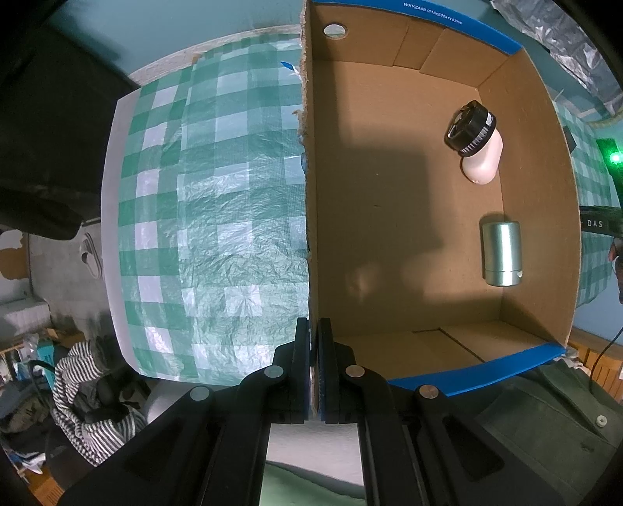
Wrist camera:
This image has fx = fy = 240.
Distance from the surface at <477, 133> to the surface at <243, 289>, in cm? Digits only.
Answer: 25.9
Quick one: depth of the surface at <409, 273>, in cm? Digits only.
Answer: 20.8
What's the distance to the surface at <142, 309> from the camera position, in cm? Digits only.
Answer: 21.9
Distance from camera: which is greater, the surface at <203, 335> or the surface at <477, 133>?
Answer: surface at <203, 335>
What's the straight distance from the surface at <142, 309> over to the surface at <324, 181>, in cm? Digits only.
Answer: 24.0
